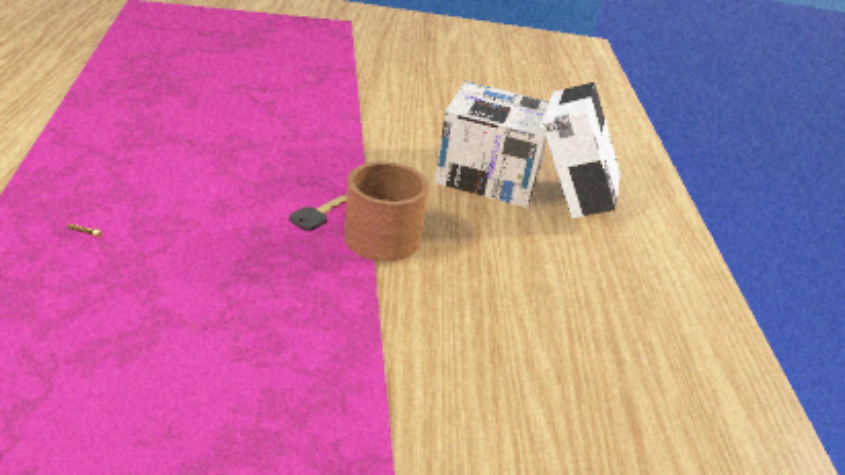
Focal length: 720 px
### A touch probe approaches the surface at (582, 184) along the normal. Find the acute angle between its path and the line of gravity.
90°

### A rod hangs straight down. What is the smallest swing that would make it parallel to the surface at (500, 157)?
0°

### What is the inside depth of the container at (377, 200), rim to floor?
34 mm

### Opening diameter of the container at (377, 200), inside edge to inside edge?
39 mm

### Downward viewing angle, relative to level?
35°

